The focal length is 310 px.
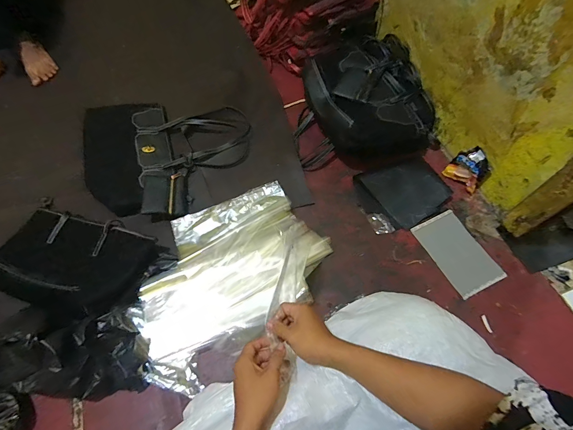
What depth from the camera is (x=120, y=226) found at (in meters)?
0.770

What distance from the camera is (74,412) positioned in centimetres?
64.6

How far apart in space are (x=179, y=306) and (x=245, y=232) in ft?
0.741

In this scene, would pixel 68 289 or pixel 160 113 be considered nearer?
pixel 68 289

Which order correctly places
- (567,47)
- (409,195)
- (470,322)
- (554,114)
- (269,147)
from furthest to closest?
(269,147), (409,195), (470,322), (554,114), (567,47)

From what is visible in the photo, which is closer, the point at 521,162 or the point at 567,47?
the point at 567,47

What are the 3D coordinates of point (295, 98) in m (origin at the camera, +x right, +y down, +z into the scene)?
(0.030, -0.401, 1.084)

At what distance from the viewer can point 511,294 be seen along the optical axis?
740 mm

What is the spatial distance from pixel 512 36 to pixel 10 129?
1.648 meters

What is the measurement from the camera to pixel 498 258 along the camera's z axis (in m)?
0.782

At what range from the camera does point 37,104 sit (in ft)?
4.091

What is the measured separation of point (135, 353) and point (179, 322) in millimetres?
106

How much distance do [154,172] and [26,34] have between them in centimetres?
99.9

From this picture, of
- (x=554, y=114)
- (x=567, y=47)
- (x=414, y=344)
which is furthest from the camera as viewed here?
(x=554, y=114)

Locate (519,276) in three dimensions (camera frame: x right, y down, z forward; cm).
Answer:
(56.0, 14.7, 75.6)

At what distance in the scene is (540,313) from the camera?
0.726 metres

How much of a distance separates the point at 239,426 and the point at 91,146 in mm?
823

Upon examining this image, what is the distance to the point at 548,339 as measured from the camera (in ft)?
2.289

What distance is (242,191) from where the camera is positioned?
906 mm

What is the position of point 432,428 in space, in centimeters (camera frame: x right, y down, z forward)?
(19.0, 27.7, 40.7)

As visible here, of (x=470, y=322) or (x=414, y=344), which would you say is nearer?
(x=414, y=344)

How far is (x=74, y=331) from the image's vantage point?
0.615 m

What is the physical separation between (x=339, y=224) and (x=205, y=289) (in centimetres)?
37.7
